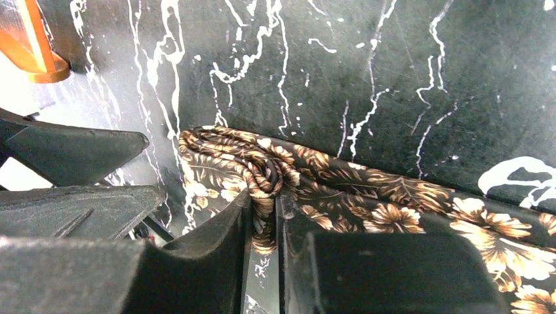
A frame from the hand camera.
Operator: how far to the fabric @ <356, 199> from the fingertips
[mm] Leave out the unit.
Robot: 48
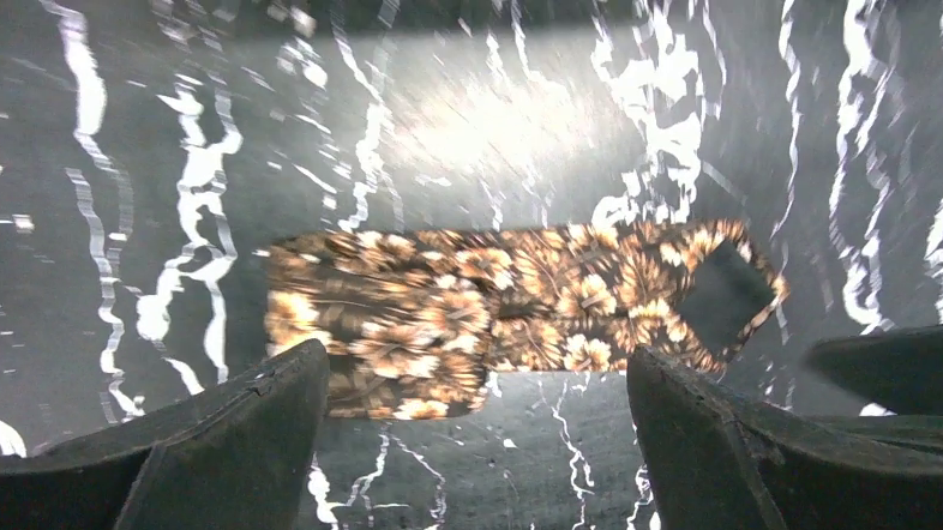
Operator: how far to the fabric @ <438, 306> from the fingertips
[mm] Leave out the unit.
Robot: 52
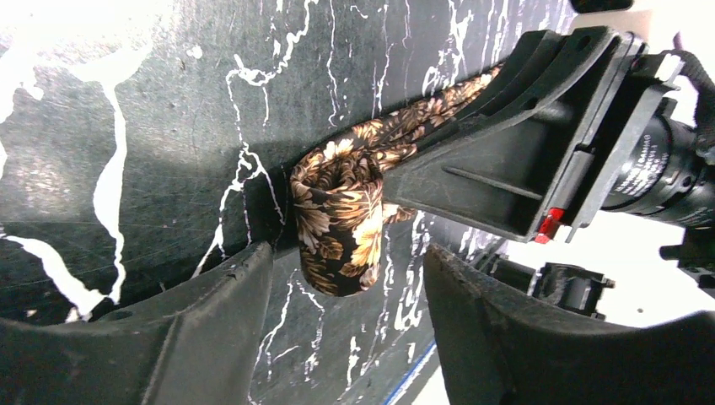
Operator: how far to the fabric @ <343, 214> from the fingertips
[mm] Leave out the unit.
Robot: 25
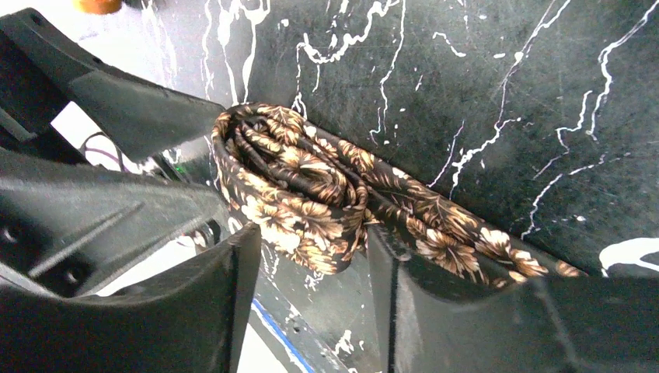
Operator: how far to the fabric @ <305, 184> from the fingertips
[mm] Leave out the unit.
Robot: 20
